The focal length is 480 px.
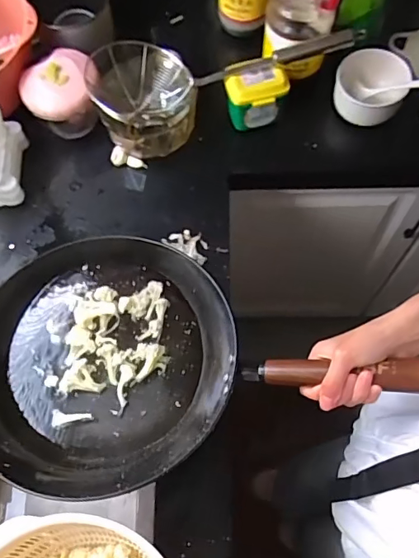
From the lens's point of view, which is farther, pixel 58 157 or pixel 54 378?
pixel 58 157

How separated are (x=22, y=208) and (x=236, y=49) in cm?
51.8

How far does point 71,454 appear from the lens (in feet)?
1.791

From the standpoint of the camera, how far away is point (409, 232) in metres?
1.070

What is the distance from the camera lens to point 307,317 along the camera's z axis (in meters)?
1.550

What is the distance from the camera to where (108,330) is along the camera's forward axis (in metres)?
0.619

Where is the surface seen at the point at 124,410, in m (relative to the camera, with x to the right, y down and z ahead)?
(-0.107, 0.170, 0.580)

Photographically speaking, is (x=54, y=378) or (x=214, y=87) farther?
(x=214, y=87)

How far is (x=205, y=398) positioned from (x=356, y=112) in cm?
54.5

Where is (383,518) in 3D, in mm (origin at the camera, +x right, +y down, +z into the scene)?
(197, 276, 507)

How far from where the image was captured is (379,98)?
0.838 metres

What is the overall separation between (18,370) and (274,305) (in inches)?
38.58

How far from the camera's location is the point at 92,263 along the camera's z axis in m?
0.652

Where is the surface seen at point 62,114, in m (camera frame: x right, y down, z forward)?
(-0.227, -0.236, 0.796)

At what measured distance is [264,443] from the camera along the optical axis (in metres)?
1.393

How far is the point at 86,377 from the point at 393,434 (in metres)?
0.378

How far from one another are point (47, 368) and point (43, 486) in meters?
0.172

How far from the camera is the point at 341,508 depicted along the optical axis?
59.6 centimetres

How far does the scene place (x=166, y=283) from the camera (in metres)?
0.635

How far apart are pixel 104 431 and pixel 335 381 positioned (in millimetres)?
289
